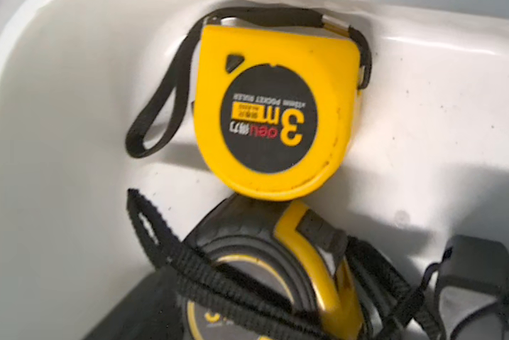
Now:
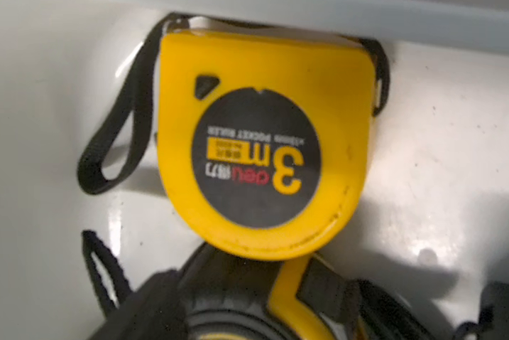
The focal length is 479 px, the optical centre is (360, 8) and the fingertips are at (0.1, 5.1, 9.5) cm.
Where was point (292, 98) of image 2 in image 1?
[298, 72]
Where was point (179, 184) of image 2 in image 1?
[209, 138]
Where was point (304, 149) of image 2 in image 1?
[305, 111]
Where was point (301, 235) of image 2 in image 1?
[300, 178]
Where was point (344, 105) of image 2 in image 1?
[336, 77]
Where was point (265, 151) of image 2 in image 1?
[275, 112]
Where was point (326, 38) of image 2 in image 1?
[325, 30]
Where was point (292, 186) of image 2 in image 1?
[294, 139]
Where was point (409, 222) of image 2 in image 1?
[388, 187]
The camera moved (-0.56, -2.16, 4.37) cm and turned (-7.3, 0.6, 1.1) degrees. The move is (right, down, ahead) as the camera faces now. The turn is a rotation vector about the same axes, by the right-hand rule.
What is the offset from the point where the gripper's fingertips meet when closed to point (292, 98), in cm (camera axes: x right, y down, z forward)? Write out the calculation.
Match in image 1: (298, 72)
Lens distortion: small
Corrected for the turn = (298, 72) rotated by (7.3, -0.6, -1.1) degrees = (294, 12)
Disparity in y = 12 - 98 = -86 px
Pixels from centre = 12 - 8 = 4 px
Depth = (focal length * move down - pixels from centre * move ahead) / disparity = (479 * (-2.16) - 4 * 4.37) / (-86) = (-1034.64 - 17.48) / (-86) = -1052.12 / (-86) = 12.2 cm
Right of the camera ≈ -1.7 cm
Down from the camera ≈ 2.1 cm
From the fingertips = (right, down, depth) - fingertips = (-1.7, 2.1, 12.2) - (0.1, 5.1, 9.5) = (-1.8, -3.0, 2.7) cm
If I closed now, would that point be between the fingertips? no
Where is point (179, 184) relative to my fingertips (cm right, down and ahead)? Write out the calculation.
Match in image 1: (209, 138)
Lens distortion: small
Corrected for the turn = (209, 138) rotated by (7.3, -0.6, -1.1) degrees = (209, 77)
Disparity in y = 77 - 184 = -107 px
Pixels from centre = 77 - 8 = 69 px
Depth = (focal length * move down - pixels from centre * move ahead) / disparity = (479 * (-2.16) - 69 * 4.37) / (-107) = (-1034.64 - 301.53) / (-107) = -1336.17 / (-107) = 12.5 cm
Right of the camera ≈ -4.7 cm
Down from the camera ≈ 4.2 cm
From the fingertips = (right, down, depth) - fingertips = (-4.7, 4.2, 12.5) - (0.1, 5.1, 9.5) = (-4.8, -0.9, 3.0) cm
If I closed now, would that point be between the fingertips? no
